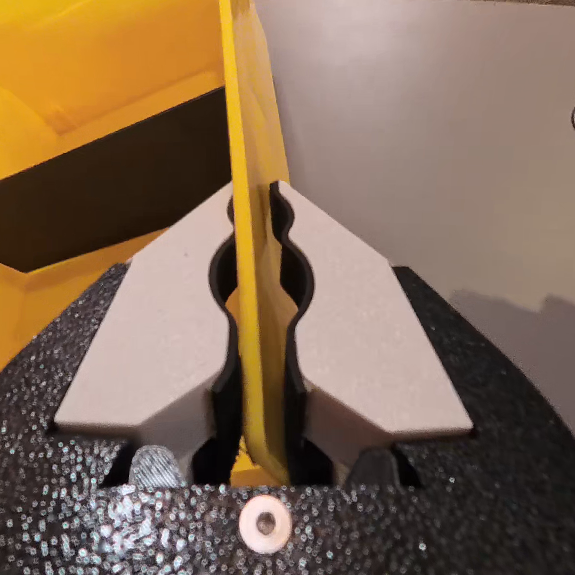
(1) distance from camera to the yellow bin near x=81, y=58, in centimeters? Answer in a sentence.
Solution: I'd say 26.7 centimeters.
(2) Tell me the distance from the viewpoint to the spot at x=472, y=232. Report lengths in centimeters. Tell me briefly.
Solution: About 22.2 centimeters.
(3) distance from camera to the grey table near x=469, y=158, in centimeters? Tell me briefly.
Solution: Approximately 23.3 centimeters.
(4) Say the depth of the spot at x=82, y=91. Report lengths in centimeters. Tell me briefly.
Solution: 28.9 centimeters from the camera.
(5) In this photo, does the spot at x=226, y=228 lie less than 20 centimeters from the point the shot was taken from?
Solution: Yes.
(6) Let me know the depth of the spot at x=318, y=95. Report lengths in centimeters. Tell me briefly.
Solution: 27.1 centimeters or so.
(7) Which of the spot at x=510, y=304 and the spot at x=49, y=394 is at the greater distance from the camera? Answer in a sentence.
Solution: The spot at x=510, y=304 is further away.
